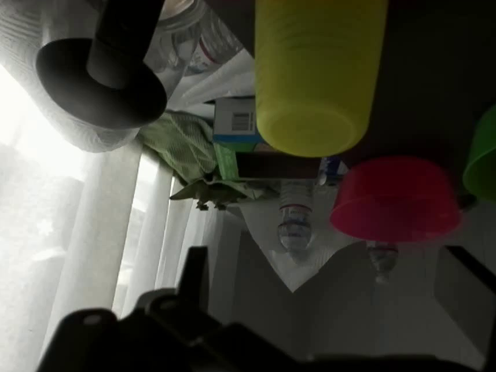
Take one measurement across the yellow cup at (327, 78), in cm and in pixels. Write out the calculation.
True size ≈ 6.0 cm
Edges: (255, 78), (377, 78)
Size in pixels = 377 - 255 = 122 px
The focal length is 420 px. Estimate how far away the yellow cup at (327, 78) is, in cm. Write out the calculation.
Distance = focal length · true size / size in pixels = 420 · 6.0 / 122 = 20.7 cm
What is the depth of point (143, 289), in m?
0.829
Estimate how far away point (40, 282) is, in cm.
67.0
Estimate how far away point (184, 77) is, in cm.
53.0
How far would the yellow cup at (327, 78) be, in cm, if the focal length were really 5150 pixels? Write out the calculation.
Distance = focal length · true size / size in pixels = 5150 · 6.0 / 122 = 253.3 cm
